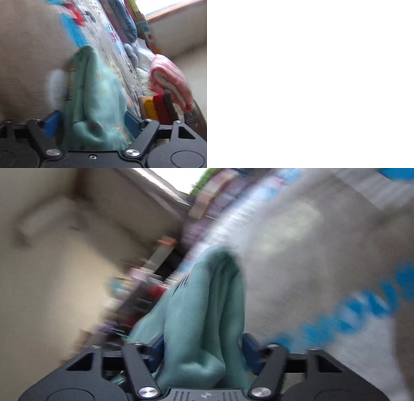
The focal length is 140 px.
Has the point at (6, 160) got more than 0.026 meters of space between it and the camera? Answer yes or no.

Yes.

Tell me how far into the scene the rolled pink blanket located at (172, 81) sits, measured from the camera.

1.086 meters.

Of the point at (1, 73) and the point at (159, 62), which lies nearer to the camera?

The point at (1, 73).

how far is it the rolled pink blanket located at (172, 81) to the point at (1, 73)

1.214 meters.

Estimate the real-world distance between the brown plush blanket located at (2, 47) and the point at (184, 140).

0.170 meters.

